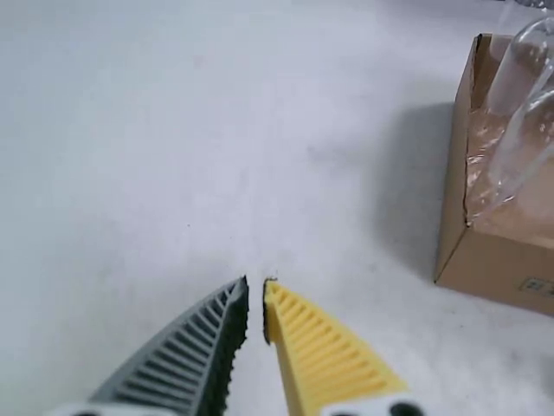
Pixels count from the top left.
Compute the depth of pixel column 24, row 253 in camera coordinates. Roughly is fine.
~21 centimeters
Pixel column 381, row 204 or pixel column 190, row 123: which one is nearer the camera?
Pixel column 381, row 204
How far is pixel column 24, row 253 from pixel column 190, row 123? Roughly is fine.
~12 centimeters
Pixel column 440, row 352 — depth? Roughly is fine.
~17 centimeters
